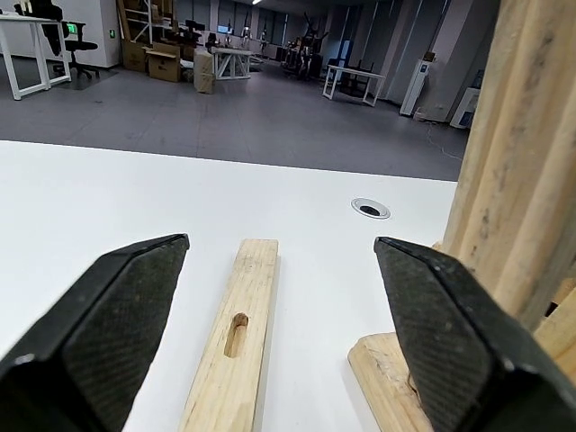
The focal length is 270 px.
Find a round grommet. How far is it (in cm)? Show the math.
Pixel: (371, 209)
Endpoints: (351, 203), (390, 214)
Size in the image = √((390 - 351)² + (214 - 203)²) = 41 px
True size ≈ 6.0 cm
Depth = focal length · true size / size in the image = 270 · 6.0 / 41 = 39.5 cm
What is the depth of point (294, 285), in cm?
24.9
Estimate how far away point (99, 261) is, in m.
0.068
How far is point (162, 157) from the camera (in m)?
0.415
